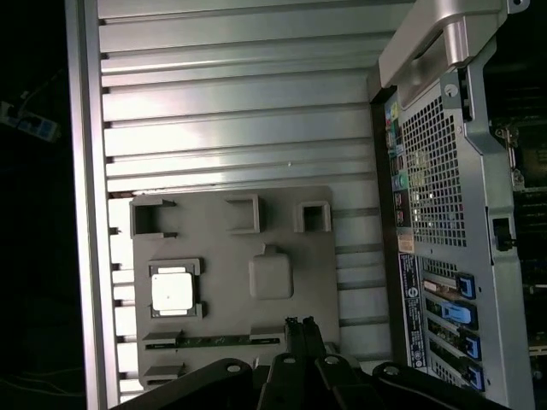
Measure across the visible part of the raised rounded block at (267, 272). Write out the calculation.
Real size ≈ 2.8 cm
Edges: (249, 273), (291, 271)
Size in the image = sqrt((291 - 249)^2 + (273 - 271)^2) = 42 px
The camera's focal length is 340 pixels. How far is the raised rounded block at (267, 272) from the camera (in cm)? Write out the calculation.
Depth = focal length * real size / size in the image = 340 * 2.8 / 42 = 22.7 cm
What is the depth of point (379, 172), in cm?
35.4
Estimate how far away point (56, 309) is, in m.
1.189
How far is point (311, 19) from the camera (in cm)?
37.7
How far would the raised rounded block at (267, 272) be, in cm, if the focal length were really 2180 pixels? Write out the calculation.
Depth = focal length * real size / size in the image = 2180 * 2.8 / 42 = 145.3 cm
